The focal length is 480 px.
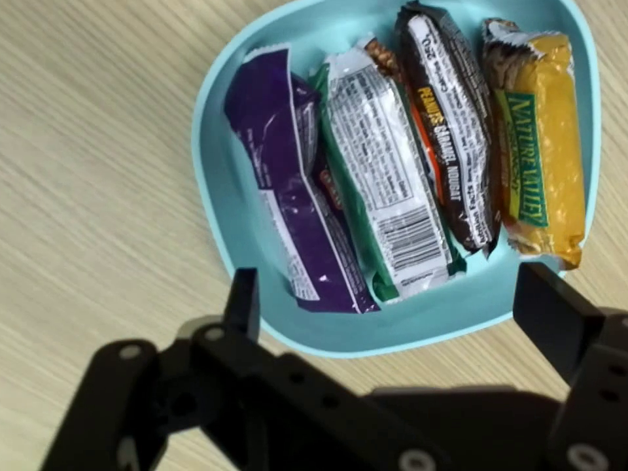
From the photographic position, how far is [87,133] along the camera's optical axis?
224 millimetres

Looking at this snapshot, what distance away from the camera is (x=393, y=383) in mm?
315

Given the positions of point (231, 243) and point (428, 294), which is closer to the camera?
point (231, 243)

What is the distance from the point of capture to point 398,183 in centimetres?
22.3

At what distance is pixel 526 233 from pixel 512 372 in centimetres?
13.0

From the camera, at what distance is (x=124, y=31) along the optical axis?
207 millimetres

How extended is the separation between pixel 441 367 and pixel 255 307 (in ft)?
0.688

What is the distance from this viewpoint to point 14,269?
0.820 ft

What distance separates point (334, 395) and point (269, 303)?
0.171 metres

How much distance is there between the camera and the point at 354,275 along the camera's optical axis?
9.78 inches

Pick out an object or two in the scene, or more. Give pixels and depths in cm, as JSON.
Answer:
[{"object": "gold nature valley bar", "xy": [555, 150], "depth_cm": 20.9}, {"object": "purple bar", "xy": [294, 190], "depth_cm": 21.6}, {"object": "dark brown bar", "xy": [451, 131], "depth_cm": 21.1}, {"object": "blue dish", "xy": [346, 333], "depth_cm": 26.2}]

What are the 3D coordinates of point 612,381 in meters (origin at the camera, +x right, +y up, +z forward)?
(0.055, -0.027, 0.091)

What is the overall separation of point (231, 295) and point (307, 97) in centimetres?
10.4

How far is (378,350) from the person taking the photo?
0.251 meters

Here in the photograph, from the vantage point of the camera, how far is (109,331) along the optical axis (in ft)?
0.894

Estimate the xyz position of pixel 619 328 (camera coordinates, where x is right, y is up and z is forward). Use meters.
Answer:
(0.072, -0.022, 0.117)

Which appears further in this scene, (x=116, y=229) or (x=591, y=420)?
(x=116, y=229)

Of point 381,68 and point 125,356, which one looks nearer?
point 125,356
